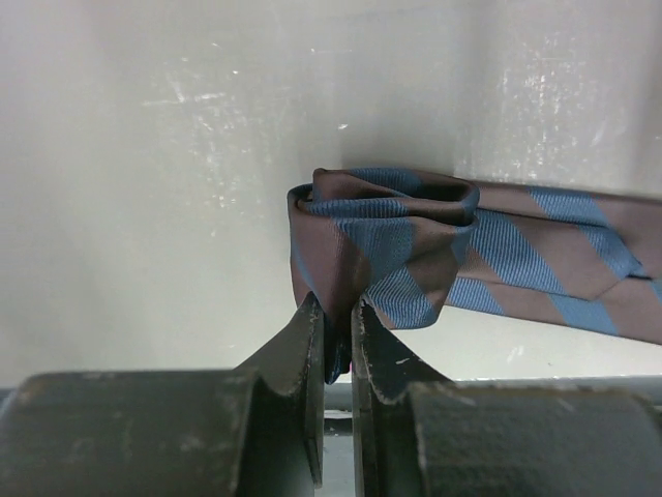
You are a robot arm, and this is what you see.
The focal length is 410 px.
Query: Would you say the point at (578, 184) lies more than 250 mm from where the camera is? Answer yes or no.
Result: No.
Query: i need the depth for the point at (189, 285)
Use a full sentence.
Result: The distance between the lens and the point at (189, 285) is 216 mm.
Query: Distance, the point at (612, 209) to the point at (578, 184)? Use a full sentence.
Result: distance from the point at (612, 209) to the point at (578, 184) is roughly 20 mm
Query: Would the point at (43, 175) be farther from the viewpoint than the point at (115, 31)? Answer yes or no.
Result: Yes.
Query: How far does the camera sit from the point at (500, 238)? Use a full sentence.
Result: The point at (500, 238) is at a depth of 182 mm.
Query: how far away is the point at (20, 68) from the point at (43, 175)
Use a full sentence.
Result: Measured point to point, the point at (43, 175) and the point at (20, 68) are 48 mm apart.
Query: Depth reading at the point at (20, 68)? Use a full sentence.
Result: Relative to the camera, the point at (20, 68) sits at a depth of 179 mm.
